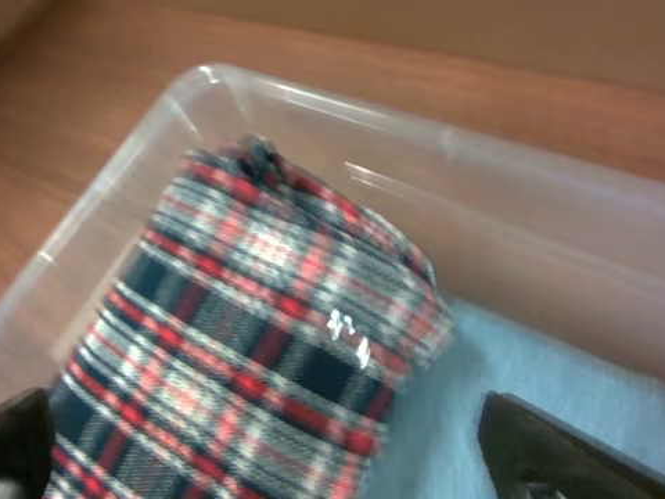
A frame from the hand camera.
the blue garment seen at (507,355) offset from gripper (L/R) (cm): 11.4 right
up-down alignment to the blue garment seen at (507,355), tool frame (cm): 6.9 down
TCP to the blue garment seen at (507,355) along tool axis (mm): 108
